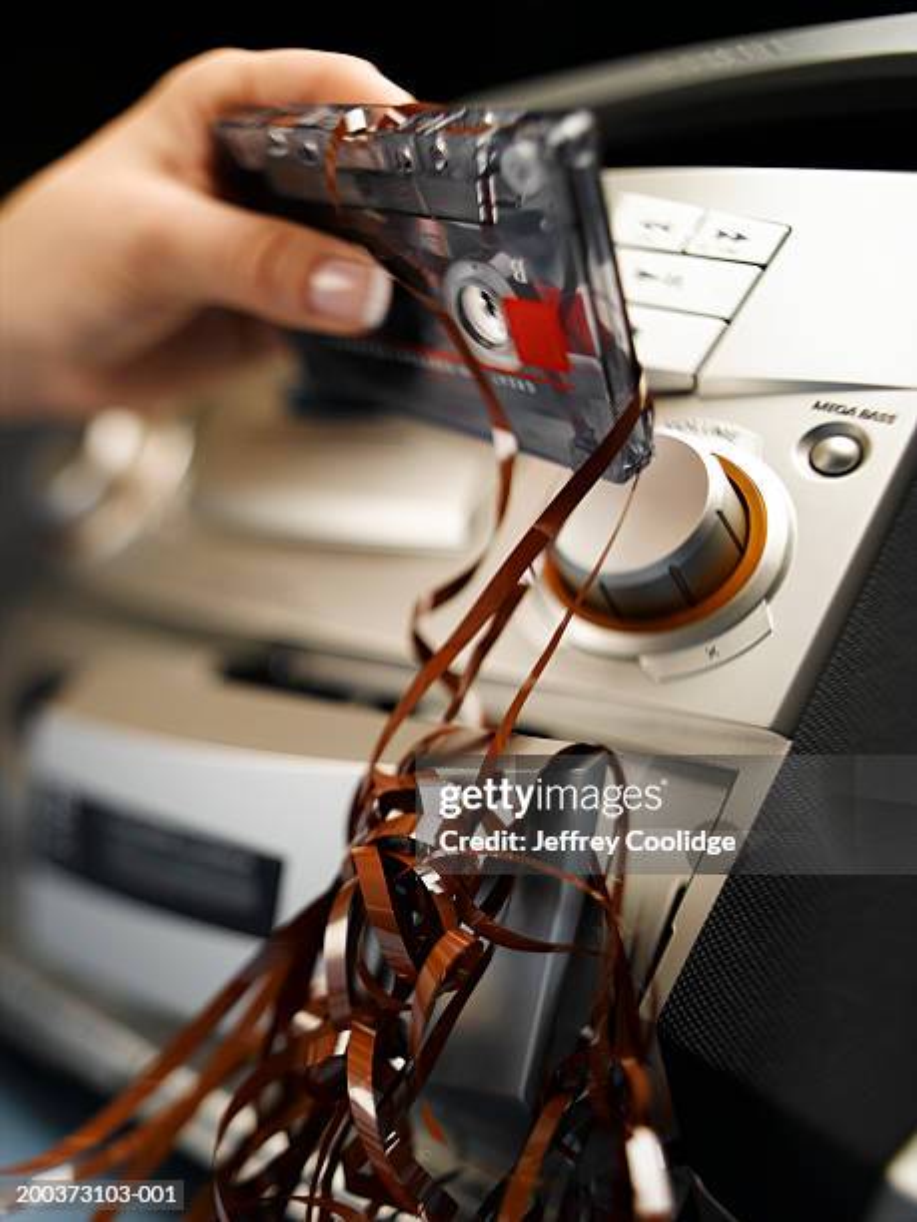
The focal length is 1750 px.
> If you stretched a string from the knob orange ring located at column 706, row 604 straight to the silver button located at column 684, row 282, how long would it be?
3.0 inches.
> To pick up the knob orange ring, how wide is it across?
1.7 inches.
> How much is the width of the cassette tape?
3.7 inches.
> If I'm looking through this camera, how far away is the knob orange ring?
14.1 inches.
